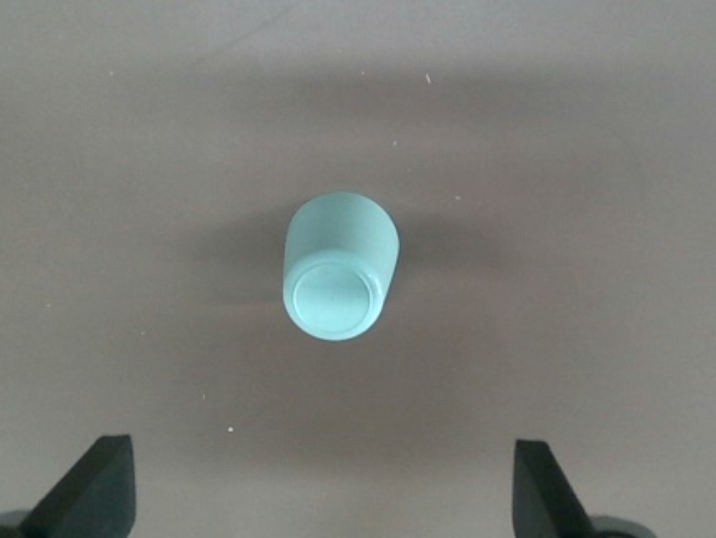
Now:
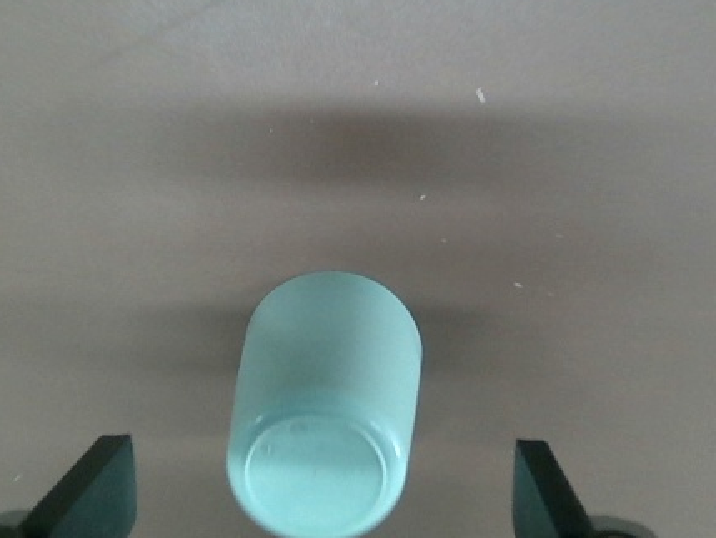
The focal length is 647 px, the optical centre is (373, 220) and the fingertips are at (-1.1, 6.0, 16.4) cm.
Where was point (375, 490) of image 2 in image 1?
[366, 308]
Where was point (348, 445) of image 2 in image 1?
[351, 282]
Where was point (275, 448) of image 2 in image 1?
[310, 283]
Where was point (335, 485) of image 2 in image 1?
[343, 306]
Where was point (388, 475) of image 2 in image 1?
[373, 300]
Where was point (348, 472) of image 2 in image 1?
[351, 297]
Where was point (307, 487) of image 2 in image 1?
[328, 306]
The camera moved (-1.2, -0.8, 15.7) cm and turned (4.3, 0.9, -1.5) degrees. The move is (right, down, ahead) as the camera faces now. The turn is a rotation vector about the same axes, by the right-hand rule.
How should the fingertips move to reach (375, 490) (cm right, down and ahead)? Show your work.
Same point in image 1: (366, 308)
Lens distortion: small
Corrected for the turn = (366, 308) rotated by (-4.3, -0.9, 1.5) degrees = (353, 358)
Shift in y = 358 − 490 = -132 px
Pixels from centre = 358 − 220 = 138 px
Depth = (focal length × move down − pixels from centre × move ahead) ÷ shift = (647 × (-0.8) − 138 × 15.7) ÷ (-132) = (-517.6 − 2166.6) ÷ (-132) = -2684.2 ÷ (-132) = 20.3 cm
Right of the camera = (x − centre x) × depth ÷ focal length = (375 − 373) × 20.3 ÷ 647 = 0.1 cm
Down from the camera = (y − centre y) × depth ÷ focal length = (490 − 220) × 20.3 ÷ 647 = 8.5 cm
From the fingertips = (right, down, depth) − fingertips = (0.1, 8.5, 20.3) − (-1.1, 6.0, 16.4) = (1.2, 2.5, 3.9) cm
If I closed now, would that point be between the fingertips? no
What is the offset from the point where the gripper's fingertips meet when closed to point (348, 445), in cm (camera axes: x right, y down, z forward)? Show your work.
Same point in image 1: (351, 282)
Lens distortion: small
Corrected for the turn = (351, 282) rotated by (-4.3, -0.9, 1.5) degrees = (338, 331)
Shift in y = 331 − 445 = -114 px
Pixels from centre = 331 − 220 = 111 px
Depth = (focal length × move down − pixels from centre × move ahead) ÷ shift = (647 × (-0.8) − 111 × 15.7) ÷ (-114) = (-517.6 − 1742.7) ÷ (-114) = -2260.3 ÷ (-114) = 19.8 cm
Right of the camera = (x − centre x) × depth ÷ focal length = (348 − 373) × 19.8 ÷ 647 = -0.8 cm
Down from the camera = (y − centre y) × depth ÷ focal length = (445 − 220) × 19.8 ÷ 647 = 6.9 cm
From the fingertips = (right, down, depth) − fingertips = (-0.8, 6.9, 19.8) − (-1.1, 6.0, 16.4) = (0.3, 0.9, 3.4) cm
If I closed now, would that point be between the fingertips? no
